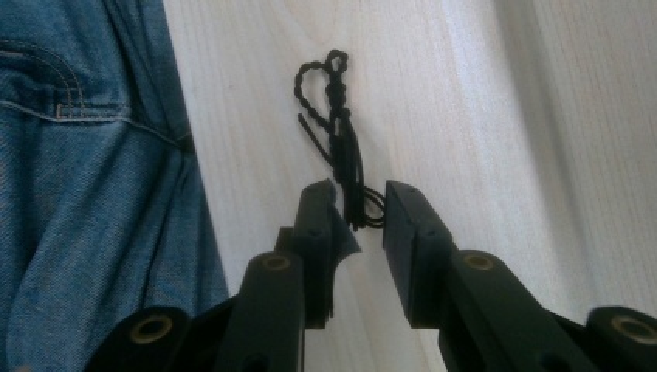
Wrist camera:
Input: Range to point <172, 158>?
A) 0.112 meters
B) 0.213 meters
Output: B)
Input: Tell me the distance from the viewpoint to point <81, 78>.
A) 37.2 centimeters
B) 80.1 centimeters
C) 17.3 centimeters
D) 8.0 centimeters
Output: C)
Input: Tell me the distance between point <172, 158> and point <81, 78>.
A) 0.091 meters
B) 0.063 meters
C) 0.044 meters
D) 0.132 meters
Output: B)
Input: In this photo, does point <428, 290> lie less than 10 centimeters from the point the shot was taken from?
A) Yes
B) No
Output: A)
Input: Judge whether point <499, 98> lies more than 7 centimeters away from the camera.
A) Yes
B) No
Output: A)
